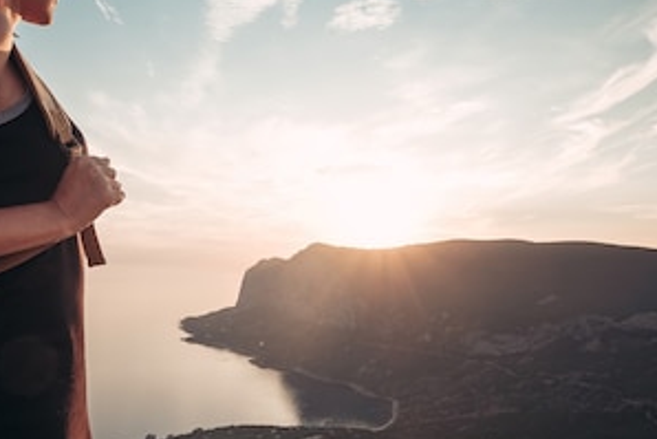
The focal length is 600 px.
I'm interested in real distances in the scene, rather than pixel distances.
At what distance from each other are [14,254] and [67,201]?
19 cm

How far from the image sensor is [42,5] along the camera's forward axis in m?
1.69

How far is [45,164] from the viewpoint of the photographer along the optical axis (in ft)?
4.76

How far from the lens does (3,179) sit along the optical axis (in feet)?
4.42

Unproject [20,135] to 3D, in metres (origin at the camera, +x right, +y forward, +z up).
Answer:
(-0.77, 1.38, 0.21)

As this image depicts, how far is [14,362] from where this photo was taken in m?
1.36

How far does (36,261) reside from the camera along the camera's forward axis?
4.74ft

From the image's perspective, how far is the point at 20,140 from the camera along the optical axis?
4.52 ft

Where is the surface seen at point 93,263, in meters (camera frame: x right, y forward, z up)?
(-0.83, 1.98, -0.15)

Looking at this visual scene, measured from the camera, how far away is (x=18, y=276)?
1385mm

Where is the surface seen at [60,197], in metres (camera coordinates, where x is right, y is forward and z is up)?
(-0.70, 1.44, 0.06)

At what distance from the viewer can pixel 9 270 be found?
136cm

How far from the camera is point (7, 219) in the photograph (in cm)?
128
